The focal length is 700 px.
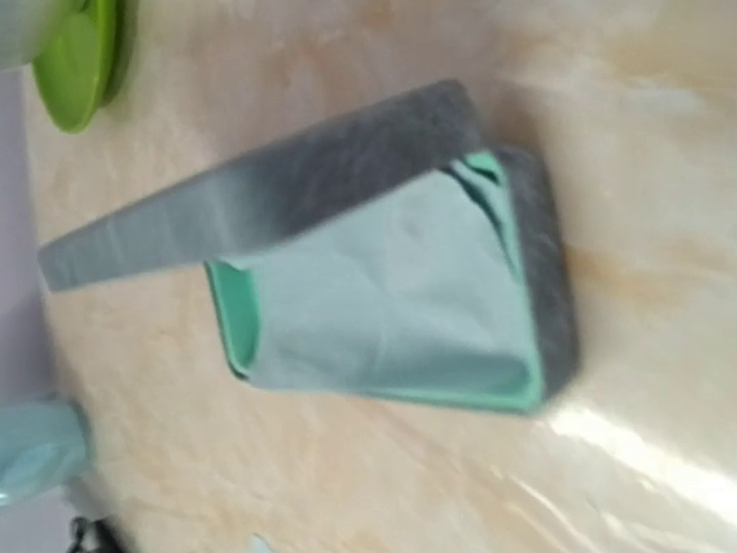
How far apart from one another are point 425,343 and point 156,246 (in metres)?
0.09

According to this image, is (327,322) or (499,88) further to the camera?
(327,322)

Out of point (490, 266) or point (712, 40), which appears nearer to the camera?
point (712, 40)

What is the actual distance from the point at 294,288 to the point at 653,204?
14.4 centimetres

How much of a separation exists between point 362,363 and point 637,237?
0.347ft

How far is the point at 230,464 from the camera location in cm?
35.0

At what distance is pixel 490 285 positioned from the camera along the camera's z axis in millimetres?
183

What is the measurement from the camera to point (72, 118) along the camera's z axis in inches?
15.18

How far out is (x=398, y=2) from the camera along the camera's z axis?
191mm

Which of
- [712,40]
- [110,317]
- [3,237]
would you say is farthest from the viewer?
[3,237]

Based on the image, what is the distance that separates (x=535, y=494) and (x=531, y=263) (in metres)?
0.07

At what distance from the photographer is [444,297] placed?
7.75 inches

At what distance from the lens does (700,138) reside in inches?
5.36

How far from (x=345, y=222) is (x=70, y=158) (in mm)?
305

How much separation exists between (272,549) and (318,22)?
0.25m

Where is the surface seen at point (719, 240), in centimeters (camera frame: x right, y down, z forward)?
(7.4, -0.7, 13.9)

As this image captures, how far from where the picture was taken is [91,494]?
623 millimetres

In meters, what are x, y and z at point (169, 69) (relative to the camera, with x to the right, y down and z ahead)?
(-0.091, -0.095, 0.307)

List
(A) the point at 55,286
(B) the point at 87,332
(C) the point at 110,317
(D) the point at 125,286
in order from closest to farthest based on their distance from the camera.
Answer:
(A) the point at 55,286
(D) the point at 125,286
(C) the point at 110,317
(B) the point at 87,332

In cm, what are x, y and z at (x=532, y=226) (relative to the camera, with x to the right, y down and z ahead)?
(3.8, -1.2, 16.0)

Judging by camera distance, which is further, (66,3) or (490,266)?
(66,3)

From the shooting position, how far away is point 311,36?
22.4 centimetres

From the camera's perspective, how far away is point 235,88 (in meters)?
0.27
